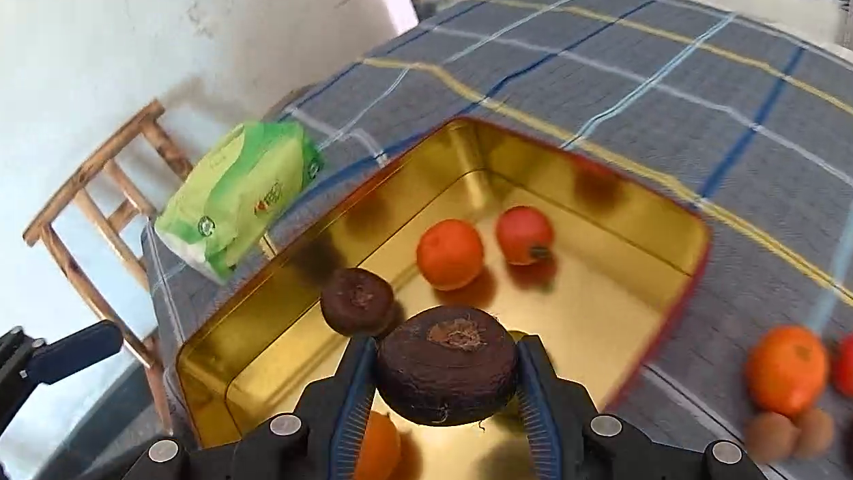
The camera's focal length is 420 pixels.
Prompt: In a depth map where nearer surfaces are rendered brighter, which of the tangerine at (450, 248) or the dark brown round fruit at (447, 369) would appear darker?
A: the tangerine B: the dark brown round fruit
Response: A

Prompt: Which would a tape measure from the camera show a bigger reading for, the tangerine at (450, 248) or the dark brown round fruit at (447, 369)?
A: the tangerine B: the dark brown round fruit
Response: A

